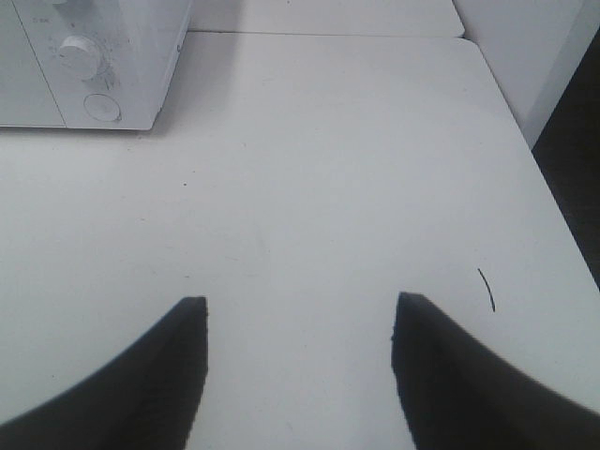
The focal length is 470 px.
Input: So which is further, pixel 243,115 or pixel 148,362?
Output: pixel 243,115
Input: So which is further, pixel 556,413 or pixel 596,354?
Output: pixel 596,354
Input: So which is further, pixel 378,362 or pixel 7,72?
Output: pixel 7,72
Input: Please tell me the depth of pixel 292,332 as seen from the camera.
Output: 15.0 inches
